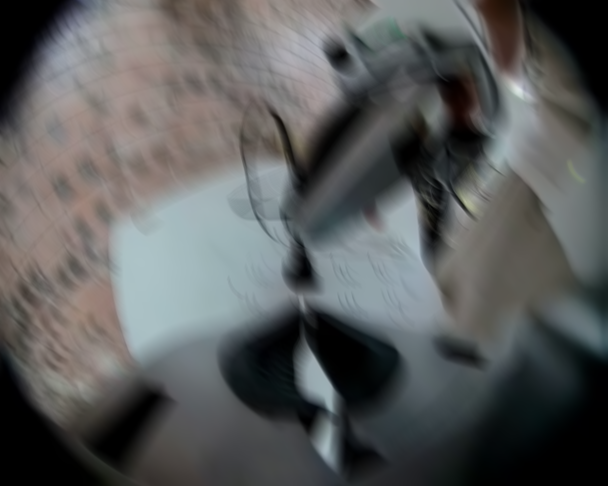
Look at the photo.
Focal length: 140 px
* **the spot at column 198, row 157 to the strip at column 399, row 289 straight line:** 55.4 cm
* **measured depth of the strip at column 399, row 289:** 12.6 cm
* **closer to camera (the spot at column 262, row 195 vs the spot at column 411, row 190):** the spot at column 262, row 195
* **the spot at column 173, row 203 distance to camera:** 27.2 cm
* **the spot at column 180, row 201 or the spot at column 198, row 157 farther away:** the spot at column 198, row 157
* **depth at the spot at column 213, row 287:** 14.6 cm
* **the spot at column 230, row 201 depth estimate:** 28.6 cm
